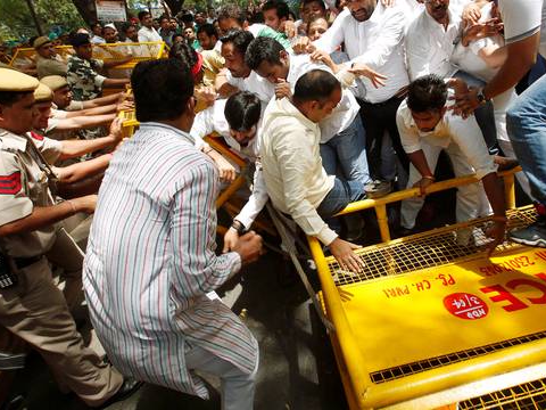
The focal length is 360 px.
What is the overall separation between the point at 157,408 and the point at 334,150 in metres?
2.32

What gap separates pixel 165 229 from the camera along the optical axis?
4.66ft

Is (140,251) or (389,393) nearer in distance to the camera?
(389,393)

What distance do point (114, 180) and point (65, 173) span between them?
147cm

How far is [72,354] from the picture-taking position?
2242mm

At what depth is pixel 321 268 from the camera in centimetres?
182

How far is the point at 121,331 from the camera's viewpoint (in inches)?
58.5

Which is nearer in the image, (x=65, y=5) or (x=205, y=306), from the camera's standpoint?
(x=205, y=306)

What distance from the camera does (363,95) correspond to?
3.30 m

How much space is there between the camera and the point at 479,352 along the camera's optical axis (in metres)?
1.55

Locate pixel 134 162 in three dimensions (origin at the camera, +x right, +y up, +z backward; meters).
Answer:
(-0.55, 0.17, -1.46)

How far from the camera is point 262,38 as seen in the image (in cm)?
282

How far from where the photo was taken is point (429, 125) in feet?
8.00

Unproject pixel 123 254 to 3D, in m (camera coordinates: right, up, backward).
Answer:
(-0.57, -0.19, -1.41)

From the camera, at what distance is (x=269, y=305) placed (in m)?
3.01

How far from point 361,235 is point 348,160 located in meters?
0.68

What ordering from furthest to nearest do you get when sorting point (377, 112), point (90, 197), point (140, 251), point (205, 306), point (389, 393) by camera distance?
1. point (377, 112)
2. point (90, 197)
3. point (205, 306)
4. point (140, 251)
5. point (389, 393)

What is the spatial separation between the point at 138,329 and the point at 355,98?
109 inches

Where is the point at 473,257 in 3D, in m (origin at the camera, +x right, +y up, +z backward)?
(1.15, -0.30, -2.03)

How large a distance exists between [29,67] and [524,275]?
421 inches

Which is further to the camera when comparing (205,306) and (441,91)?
(441,91)

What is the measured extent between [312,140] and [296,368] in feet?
4.91

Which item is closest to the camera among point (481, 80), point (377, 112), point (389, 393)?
point (389, 393)
